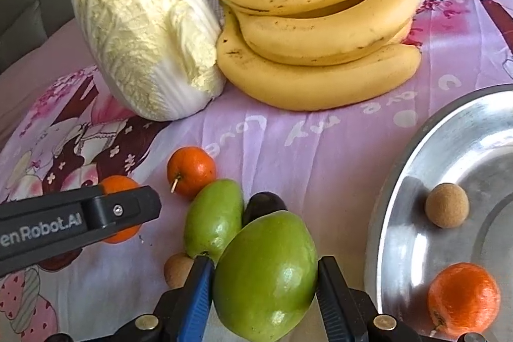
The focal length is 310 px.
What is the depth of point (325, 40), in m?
0.201
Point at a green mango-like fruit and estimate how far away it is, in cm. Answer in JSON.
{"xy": [265, 278], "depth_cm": 10.3}
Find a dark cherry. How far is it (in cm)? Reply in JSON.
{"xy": [265, 203], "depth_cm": 18.8}
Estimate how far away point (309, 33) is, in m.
0.203
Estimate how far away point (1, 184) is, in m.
0.367
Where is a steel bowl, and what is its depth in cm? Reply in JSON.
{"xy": [509, 144], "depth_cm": 15.9}
